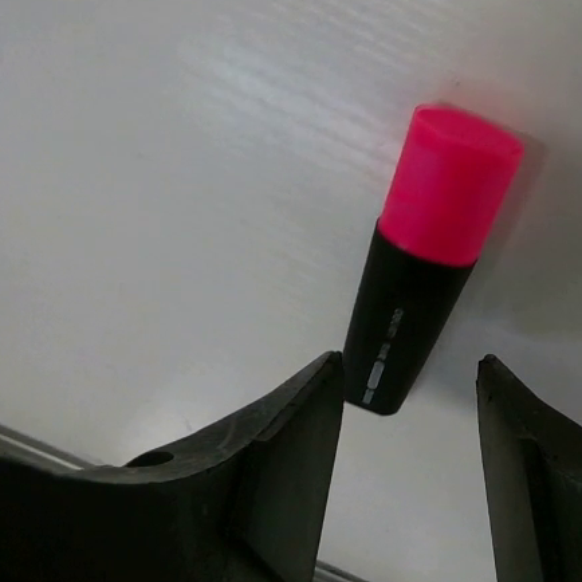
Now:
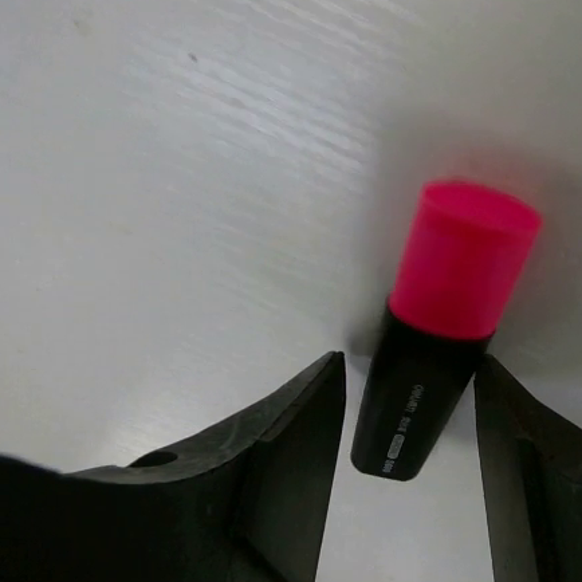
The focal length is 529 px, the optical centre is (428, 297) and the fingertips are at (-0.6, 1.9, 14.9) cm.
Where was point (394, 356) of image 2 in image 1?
[381, 279]
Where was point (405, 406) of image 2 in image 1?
[386, 332]
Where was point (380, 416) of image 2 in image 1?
[363, 343]
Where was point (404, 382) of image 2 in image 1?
[387, 307]
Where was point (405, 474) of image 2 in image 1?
[387, 407]
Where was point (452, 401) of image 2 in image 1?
[435, 332]
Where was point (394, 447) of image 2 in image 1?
[374, 375]
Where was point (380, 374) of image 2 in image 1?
[367, 299]
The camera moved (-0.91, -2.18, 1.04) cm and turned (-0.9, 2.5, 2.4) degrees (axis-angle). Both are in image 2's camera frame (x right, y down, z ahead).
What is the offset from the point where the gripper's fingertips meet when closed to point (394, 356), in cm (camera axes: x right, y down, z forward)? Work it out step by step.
Same point in image 1: (381, 279)
Lens distortion: small
Corrected for the turn = (381, 279) rotated by (0.9, -2.5, -2.4) degrees = (357, 273)
Shift in y = 273 − 356 = -83 px
Pixels from centre = 273 − 297 = -24 px
Depth = (focal length × move down − pixels from centre × move ahead) / shift = (529 × (-2.18) − (-24) × 1.04) / (-83) = (-1153.22 − (-24.96)) / (-83) = -1128.26 / (-83) = 13.6 cm
Right of the camera = (x − centre x) × depth / focal length = (394 − 428) × 13.6 / 529 = -0.9 cm
Down from the camera = (y − centre y) × depth / focal length = (356 − 297) × 13.6 / 529 = 1.5 cm
From the fingertips = (right, down, depth) − fingertips = (-0.9, 1.5, 13.6) − (-0.6, 1.9, 14.9) = (-0.3, -0.4, -1.3) cm
If I closed now, would that point be between the fingertips? maybe
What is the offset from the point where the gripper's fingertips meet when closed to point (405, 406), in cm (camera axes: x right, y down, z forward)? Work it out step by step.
Same point in image 1: (386, 332)
Lens distortion: small
Corrected for the turn = (386, 332) rotated by (0.9, -2.5, -2.4) degrees = (364, 326)
Shift in y = 326 − 406 = -80 px
Pixels from centre = 326 − 297 = 29 px
Depth = (focal length × move down − pixels from centre × move ahead) / shift = (529 × (-2.18) − 29 × 1.04) / (-80) = (-1153.22 − 30.16) / (-80) = -1183.38 / (-80) = 14.8 cm
Right of the camera = (x − centre x) × depth / focal length = (405 − 428) × 14.8 / 529 = -0.6 cm
Down from the camera = (y − centre y) × depth / focal length = (406 − 297) × 14.8 / 529 = 3.0 cm
From the fingertips = (right, down, depth) − fingertips = (-0.6, 3.0, 14.8) − (-0.6, 1.9, 14.9) = (0.0, 1.1, -0.1) cm
If I closed now, would that point be between the fingertips? yes
